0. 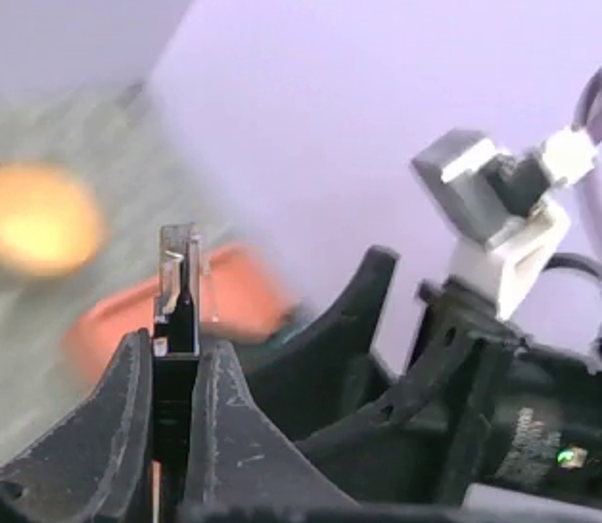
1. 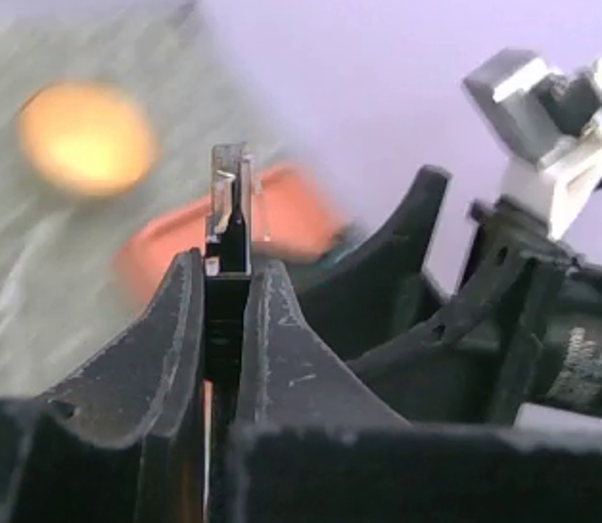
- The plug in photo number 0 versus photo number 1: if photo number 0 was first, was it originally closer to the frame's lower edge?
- Yes.
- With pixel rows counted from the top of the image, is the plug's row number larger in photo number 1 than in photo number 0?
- No.
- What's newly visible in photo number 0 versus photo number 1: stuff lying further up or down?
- Up.
